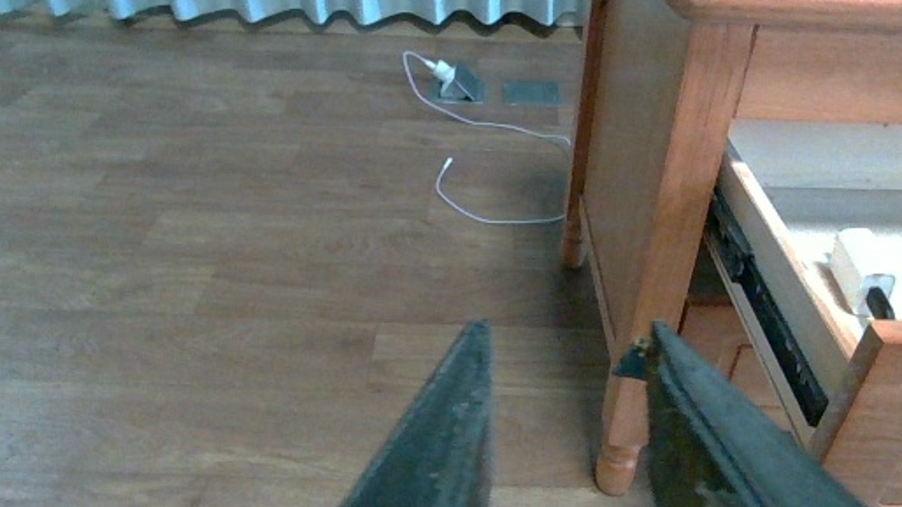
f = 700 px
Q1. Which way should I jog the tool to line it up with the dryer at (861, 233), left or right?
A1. Dryer not visible

